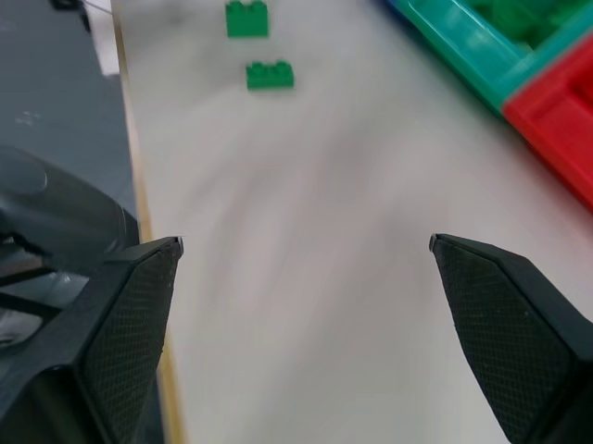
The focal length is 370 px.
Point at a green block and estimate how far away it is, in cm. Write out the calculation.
Pixel: (246, 18)
Endpoints: (226, 18), (268, 18)
Apparent size = 268 - 226 = 42 px
Real size: about 3.1 cm
Distance = focal length * real size / apparent size = 370 * 3.1 / 42 = 27.3 cm
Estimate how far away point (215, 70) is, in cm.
27.0
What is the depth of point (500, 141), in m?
0.225
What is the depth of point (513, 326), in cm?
6.8
